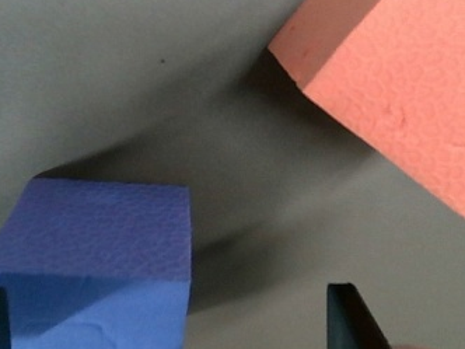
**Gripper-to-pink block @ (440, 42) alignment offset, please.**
right 6.6 centimetres and up 7.6 centimetres

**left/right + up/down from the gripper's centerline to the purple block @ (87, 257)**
left 2.3 centimetres and up 1.4 centimetres

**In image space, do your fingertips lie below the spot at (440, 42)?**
yes

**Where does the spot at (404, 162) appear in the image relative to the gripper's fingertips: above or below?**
above

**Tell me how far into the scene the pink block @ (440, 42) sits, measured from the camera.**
approx. 12.8 centimetres

